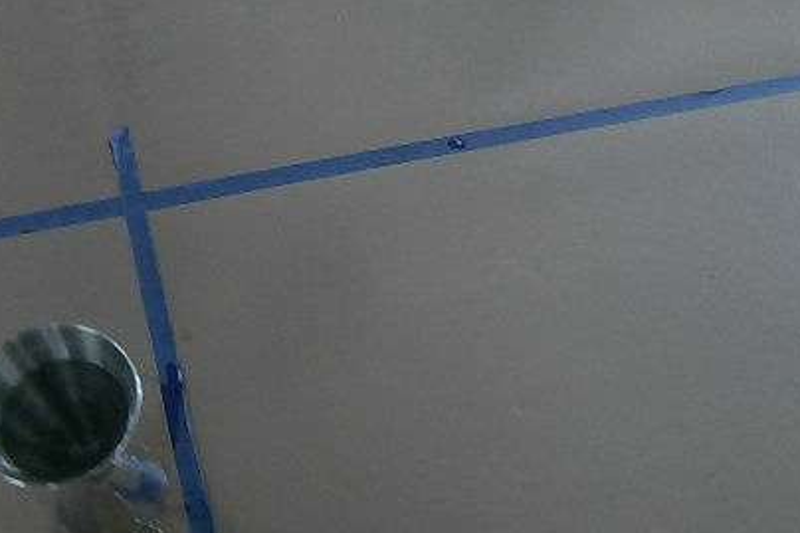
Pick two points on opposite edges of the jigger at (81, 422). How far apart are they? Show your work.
Actual size ≈ 4.4 cm
Endpoints: (33, 486), (129, 361)
Size in the image = √((129 - 33)² + (486 - 361)²) = 158 px
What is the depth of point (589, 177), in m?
0.460
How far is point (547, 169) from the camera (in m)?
0.459
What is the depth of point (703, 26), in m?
0.514
